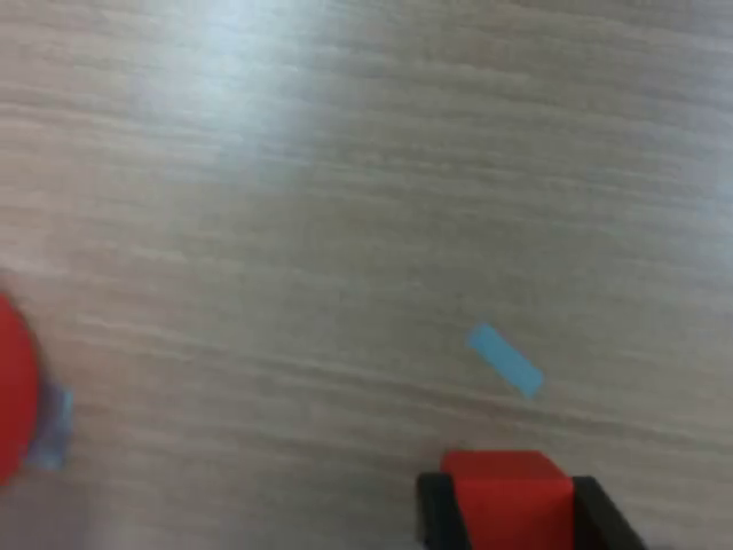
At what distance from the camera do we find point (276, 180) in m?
0.189

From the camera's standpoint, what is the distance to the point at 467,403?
0.634 feet

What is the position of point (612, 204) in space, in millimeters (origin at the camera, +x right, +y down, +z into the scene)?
(66, -19, 187)

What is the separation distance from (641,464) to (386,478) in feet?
0.230

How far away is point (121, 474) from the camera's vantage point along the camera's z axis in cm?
19.8

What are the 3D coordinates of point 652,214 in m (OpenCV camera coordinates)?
(0.076, -0.017, 0.187)

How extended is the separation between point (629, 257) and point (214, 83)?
0.393 feet

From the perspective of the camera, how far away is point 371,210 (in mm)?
189

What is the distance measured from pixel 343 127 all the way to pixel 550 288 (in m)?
0.071

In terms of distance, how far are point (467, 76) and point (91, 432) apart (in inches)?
5.57

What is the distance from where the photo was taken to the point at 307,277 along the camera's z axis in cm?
19.1

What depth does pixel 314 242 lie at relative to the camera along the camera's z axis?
19.0 cm

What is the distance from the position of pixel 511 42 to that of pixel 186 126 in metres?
0.089

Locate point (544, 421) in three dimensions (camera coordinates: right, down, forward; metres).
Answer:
(0.049, 0.040, 0.193)

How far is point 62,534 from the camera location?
200 millimetres

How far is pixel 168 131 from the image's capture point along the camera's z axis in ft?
0.618

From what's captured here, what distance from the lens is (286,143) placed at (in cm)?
18.8

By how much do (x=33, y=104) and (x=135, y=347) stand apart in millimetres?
70
